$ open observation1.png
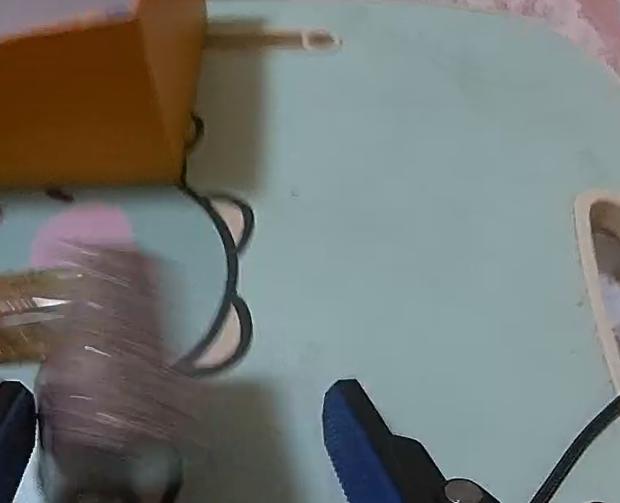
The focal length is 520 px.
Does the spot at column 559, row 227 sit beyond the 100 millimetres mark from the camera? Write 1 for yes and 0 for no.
1
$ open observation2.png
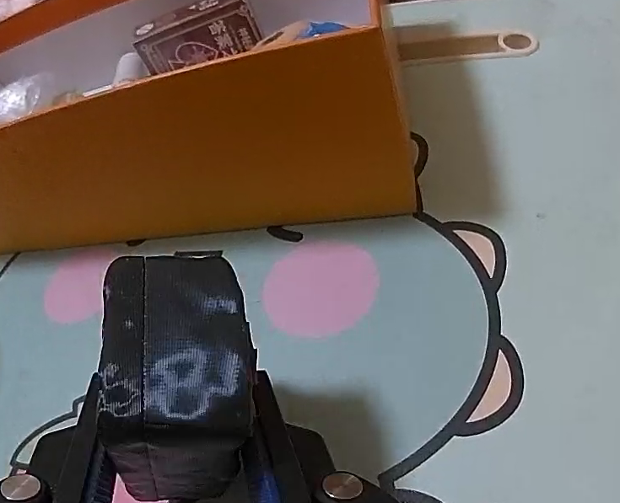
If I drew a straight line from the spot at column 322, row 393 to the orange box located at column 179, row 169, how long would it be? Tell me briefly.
That's roughly 79 millimetres.
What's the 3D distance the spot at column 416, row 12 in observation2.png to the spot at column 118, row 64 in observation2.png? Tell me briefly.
roughly 163 millimetres
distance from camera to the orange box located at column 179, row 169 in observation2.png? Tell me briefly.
I'd say 154 millimetres.
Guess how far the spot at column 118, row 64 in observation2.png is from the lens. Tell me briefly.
Around 260 millimetres.
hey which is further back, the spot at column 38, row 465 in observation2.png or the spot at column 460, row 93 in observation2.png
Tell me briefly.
That would be the spot at column 460, row 93 in observation2.png.
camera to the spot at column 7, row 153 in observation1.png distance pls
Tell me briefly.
154 millimetres.
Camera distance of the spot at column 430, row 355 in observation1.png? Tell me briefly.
Roughly 140 millimetres.
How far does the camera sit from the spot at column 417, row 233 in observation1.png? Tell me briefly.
It's 165 millimetres away.
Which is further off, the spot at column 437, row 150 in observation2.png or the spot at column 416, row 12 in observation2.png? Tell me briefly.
My answer is the spot at column 416, row 12 in observation2.png.
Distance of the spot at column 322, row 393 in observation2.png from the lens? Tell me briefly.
The spot at column 322, row 393 in observation2.png sits about 136 millimetres away.
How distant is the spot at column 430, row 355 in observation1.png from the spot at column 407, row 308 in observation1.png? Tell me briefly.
Roughly 16 millimetres.
